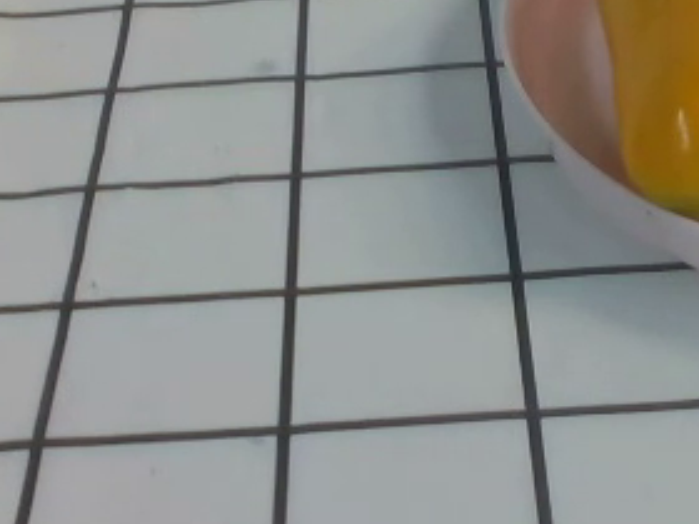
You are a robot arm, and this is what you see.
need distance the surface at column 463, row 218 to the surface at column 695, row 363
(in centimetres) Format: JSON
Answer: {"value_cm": 6.6}
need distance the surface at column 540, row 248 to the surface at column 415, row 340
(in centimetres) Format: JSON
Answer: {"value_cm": 3.7}
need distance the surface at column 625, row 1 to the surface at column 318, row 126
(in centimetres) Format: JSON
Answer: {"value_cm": 8.3}
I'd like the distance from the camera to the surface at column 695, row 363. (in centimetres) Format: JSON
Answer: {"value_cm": 29.4}
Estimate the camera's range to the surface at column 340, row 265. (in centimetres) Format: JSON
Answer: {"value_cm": 32.8}
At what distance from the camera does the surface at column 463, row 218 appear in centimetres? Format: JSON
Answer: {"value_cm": 33.5}
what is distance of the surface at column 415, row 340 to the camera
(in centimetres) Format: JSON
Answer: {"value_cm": 30.9}
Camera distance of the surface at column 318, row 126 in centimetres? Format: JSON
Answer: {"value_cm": 36.7}
